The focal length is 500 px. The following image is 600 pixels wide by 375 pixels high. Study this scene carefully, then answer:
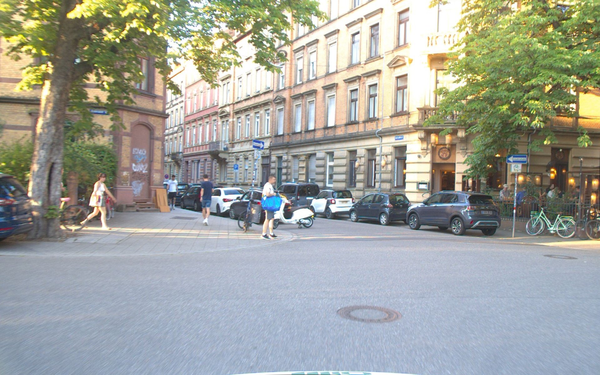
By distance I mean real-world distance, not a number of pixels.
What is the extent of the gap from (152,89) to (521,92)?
1643 centimetres

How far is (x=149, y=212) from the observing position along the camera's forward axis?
23.5m

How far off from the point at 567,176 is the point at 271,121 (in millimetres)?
23533

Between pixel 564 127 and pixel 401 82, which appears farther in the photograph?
pixel 401 82

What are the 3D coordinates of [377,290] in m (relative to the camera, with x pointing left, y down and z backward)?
(-1.07, 1.50, -7.47)

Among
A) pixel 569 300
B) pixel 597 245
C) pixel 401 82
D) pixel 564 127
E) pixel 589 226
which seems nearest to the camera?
pixel 569 300

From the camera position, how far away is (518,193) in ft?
69.5

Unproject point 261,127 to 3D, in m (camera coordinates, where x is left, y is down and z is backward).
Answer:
(3.86, -4.78, -44.36)

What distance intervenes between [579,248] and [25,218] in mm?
15544

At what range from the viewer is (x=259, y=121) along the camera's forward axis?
148 feet

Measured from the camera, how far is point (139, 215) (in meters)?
20.9

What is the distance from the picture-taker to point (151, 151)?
24434mm

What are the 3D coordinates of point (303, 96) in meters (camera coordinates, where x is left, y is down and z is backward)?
(0.07, -6.23, -37.58)

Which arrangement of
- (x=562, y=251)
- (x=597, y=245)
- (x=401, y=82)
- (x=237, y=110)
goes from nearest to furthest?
(x=562, y=251)
(x=597, y=245)
(x=401, y=82)
(x=237, y=110)

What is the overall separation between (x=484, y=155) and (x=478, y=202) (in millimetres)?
2246

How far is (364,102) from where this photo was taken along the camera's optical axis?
3064 centimetres

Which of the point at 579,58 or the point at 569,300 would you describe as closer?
the point at 569,300

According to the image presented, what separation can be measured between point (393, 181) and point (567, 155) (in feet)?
29.3

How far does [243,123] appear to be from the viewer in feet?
157

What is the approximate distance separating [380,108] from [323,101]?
666 cm

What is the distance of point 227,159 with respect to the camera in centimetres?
5046

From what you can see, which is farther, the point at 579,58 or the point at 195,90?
the point at 195,90

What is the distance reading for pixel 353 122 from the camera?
31916mm
